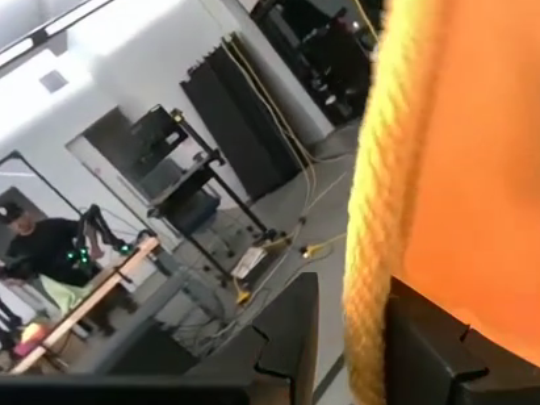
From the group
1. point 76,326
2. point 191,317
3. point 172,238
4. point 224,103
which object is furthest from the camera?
point 224,103

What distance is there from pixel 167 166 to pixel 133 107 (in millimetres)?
842

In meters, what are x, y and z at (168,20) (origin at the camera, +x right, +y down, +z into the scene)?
(-0.918, -1.668, 4.050)

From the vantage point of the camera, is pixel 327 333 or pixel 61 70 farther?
pixel 61 70

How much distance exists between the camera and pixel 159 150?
3295 millimetres

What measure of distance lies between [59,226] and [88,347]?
90.1cm

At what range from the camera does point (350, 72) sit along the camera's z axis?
257.5 centimetres

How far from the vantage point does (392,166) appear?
0.275ft

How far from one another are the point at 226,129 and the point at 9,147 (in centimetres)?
182.8

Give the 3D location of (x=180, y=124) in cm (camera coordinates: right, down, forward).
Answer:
(-66.2, -58.4, 329.0)

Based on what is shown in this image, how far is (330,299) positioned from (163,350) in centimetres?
111.3

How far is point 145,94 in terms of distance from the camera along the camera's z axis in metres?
3.905

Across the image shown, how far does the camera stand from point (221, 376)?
5.5cm

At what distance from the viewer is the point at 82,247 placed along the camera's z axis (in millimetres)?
3139

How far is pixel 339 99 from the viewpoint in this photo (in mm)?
2840

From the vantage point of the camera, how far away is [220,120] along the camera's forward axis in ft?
14.157

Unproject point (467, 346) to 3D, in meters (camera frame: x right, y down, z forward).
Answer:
(0.030, 0.022, 0.062)

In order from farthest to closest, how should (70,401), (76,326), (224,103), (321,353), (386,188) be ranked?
(224,103) → (76,326) → (321,353) → (386,188) → (70,401)

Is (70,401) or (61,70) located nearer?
(70,401)

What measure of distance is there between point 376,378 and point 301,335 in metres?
0.029

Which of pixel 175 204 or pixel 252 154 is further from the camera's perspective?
pixel 252 154

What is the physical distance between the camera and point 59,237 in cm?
317.1

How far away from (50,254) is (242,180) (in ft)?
6.516
